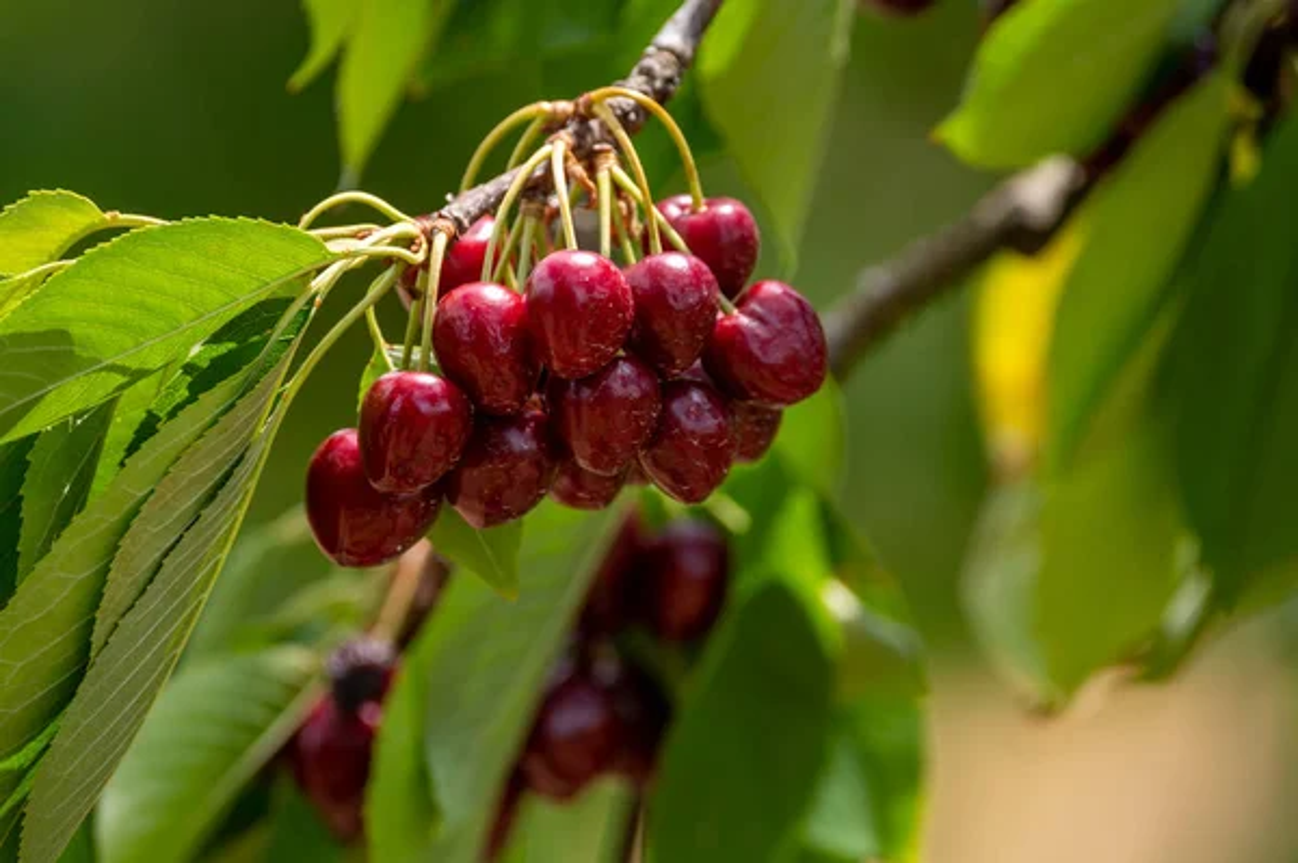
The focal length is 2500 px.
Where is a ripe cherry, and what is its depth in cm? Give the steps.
Pixel: (362, 507)
Endpoints: (310, 463), (407, 548)
Size in the image = √((407 - 310)² + (548 - 463)²) = 129 px
Actual size ≈ 2.3 cm
Depth = focal length · actual size / size in the image = 2500 · 2.3 / 129 = 44.6 cm
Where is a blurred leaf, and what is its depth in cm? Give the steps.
Pixel: (1130, 256)
Endpoints: (1048, 463), (1216, 74)
Size in the image = √((1216 - 1048)² + (463 - 74)²) = 424 px
Actual size ≈ 10.2 cm
Depth = focal length · actual size / size in the image = 2500 · 10.2 / 424 = 60.1 cm
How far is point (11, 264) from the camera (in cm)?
44.9
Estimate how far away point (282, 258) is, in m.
0.427
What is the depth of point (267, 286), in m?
0.427
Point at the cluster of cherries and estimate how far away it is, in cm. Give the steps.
Pixel: (572, 386)
Endpoints: (308, 494), (801, 299)
Size in the image = √((801 - 308)² + (494 - 299)²) = 530 px
Actual size ≈ 9.4 cm
Depth = focal length · actual size / size in the image = 2500 · 9.4 / 530 = 44.3 cm
